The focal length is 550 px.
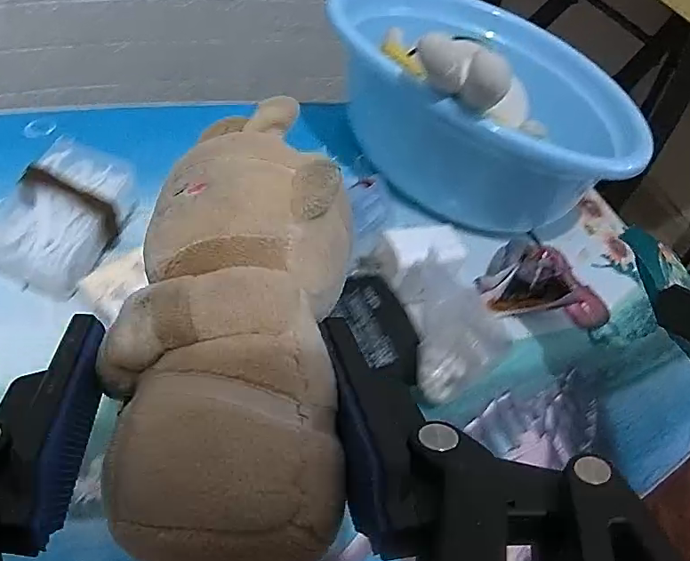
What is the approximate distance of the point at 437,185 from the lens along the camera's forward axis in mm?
332

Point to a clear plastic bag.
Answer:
(452, 332)

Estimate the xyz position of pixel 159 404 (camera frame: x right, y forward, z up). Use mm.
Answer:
(-29, 84, -21)

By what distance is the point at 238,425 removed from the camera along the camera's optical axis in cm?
8.2

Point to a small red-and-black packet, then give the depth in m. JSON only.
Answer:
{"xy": [541, 287], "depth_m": 0.311}

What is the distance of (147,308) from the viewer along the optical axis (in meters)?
0.10

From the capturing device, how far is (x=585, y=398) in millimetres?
294

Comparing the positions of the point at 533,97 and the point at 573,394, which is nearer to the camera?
the point at 573,394

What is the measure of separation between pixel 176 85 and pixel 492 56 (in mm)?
690

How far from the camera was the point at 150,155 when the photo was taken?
32.0cm

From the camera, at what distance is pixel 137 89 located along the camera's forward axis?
30.57 inches

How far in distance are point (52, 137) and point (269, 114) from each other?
21.9cm

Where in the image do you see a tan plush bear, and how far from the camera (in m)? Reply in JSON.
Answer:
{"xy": [229, 376], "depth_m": 0.090}

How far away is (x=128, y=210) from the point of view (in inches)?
10.43

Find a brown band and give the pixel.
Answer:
(86, 197)

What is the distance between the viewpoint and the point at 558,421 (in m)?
0.28

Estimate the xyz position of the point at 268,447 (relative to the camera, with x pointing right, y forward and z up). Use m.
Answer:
(-0.011, 0.081, -0.026)

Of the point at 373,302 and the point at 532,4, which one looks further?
the point at 532,4

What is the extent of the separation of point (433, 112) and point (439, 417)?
0.519 ft

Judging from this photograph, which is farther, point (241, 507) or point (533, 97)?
point (533, 97)

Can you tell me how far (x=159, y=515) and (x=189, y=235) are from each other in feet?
0.19
